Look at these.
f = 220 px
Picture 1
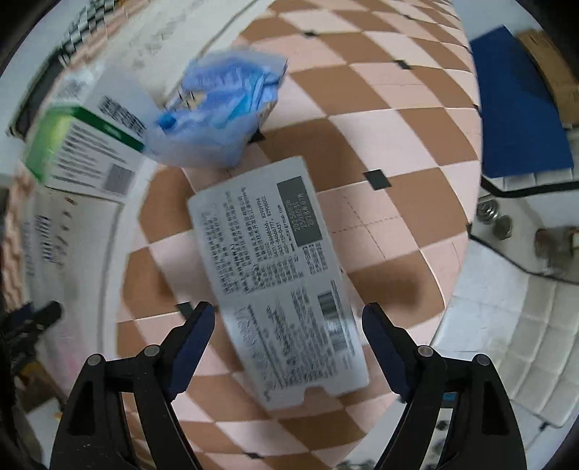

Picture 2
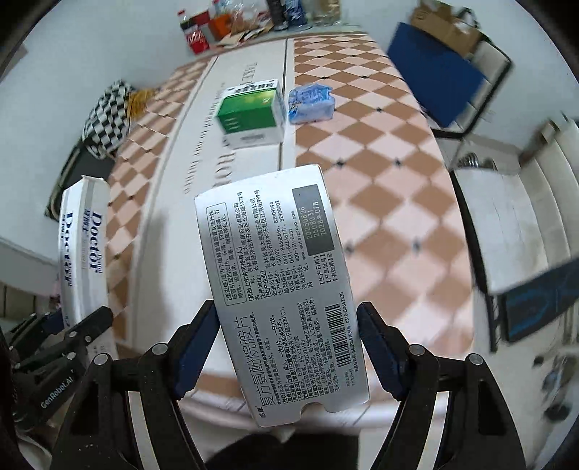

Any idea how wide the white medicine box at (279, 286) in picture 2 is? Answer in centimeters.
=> 7.0 cm
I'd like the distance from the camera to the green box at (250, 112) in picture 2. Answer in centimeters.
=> 25.6 cm
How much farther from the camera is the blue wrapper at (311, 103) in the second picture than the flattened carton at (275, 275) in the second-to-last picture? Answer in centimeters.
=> 18.2 cm
